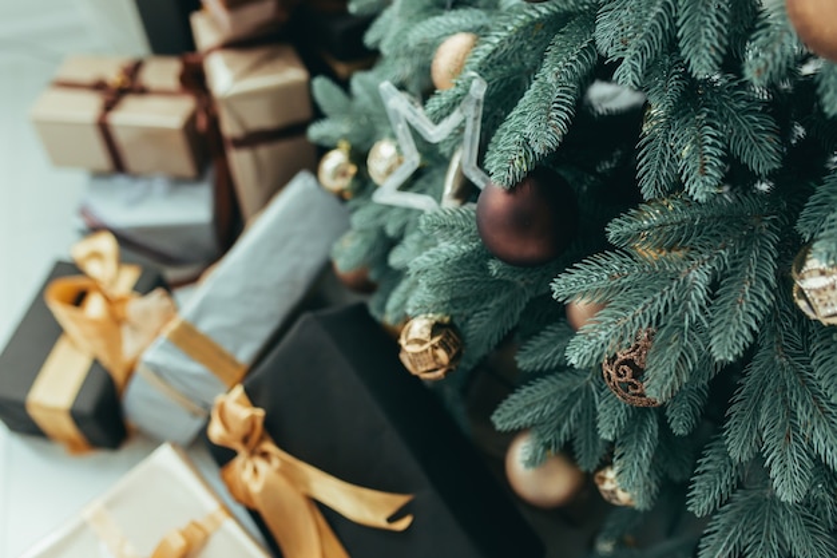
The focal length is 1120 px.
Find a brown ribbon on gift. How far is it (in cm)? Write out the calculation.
Position in the image: (92, 333)
Endpoints: (52, 438), (116, 245)
Size in pixels = sqrt((116 - 52)**2 + (438 - 245)**2) = 203 px
Physical size ~ 21.6 cm
Depth = focal length * physical size / size in pixels = 1120 * 21.6 / 203 = 119.2 cm
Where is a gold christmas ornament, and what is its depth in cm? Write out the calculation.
Position in the image: (630, 372)
Endpoints: (627, 403), (639, 333)
Size in pixels = sqrt((639 - 627)**2 + (403 - 333)**2) = 71 px
Physical size ~ 5.2 cm
Depth = focal length * physical size / size in pixels = 1120 * 5.2 / 71 = 82.0 cm
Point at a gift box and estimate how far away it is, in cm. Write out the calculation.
Position in the image: (234, 312)
Endpoints: (143, 430), (328, 194)
Size in pixels = sqrt((328 - 143)**2 + (430 - 194)**2) = 300 px
Physical size ~ 31.8 cm
Depth = focal length * physical size / size in pixels = 1120 * 31.8 / 300 = 118.7 cm
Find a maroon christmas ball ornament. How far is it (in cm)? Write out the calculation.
Position in the image: (527, 218)
Endpoints: (480, 237), (574, 200)
Size in pixels = sqrt((574 - 480)**2 + (237 - 200)**2) = 101 px
Physical size ~ 7.6 cm
Depth = focal length * physical size / size in pixels = 1120 * 7.6 / 101 = 84.3 cm
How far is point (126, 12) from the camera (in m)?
1.46
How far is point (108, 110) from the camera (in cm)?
131.2
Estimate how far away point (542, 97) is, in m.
0.80
